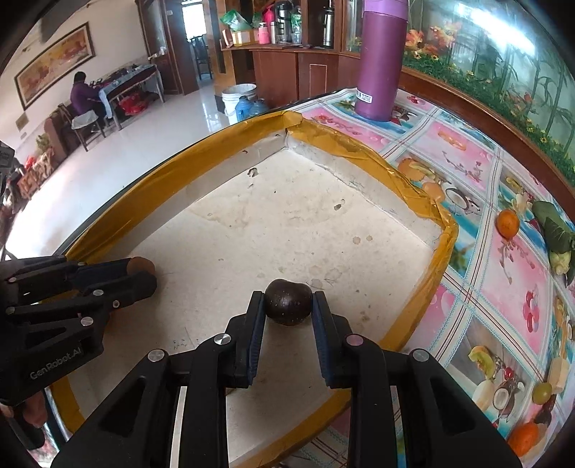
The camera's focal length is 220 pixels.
- If you stretched a string from the purple bottle at pixel (380,61) straight to the spot at pixel (337,192), how long would it be? Give it in centimetres.
- 21.9 centimetres
- What's the depth of the brown fruit at pixel (142,265) in this frame? Give it in centimetres.
- 13.3 centimetres
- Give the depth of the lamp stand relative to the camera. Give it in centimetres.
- I don't see any lamp stand in this image.
- Point to a dark purple round fruit.
- (288,301)
